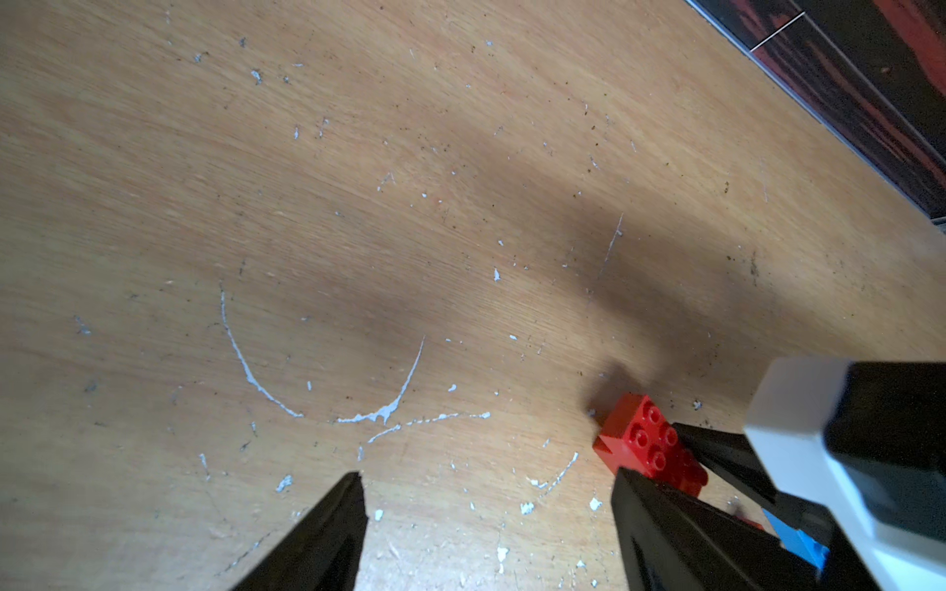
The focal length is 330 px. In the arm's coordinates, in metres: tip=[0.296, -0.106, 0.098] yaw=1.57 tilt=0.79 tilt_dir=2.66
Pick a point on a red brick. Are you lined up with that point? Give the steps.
Red brick: at (647, 444)
Going straight down, the gripper lands at: (410, 434)
Gap right in the picture ~ 0.131 m
Gap up in the picture ~ -0.010 m
Picture right, in the arm's axes = (cos(yaw), sin(yaw)) = (cos(1.57), sin(1.57)) = (0.001, 1.000)
Picture up, in the arm's axes = (-sin(yaw), cos(yaw)) = (-1.000, 0.001)
Move = gap right * picture right + gap up * picture up = 0.131 * (0.001, 1.000) + (-0.010) * (-1.000, 0.001) = (0.010, 0.131) m
Target = tip + move = (0.296, -0.106) + (0.010, 0.131) = (0.306, 0.025) m
Length of the move = sqrt(0.010**2 + 0.131**2) = 0.131 m
Lined up (within 0.02 m)? 0.131 >= 0.02, so no
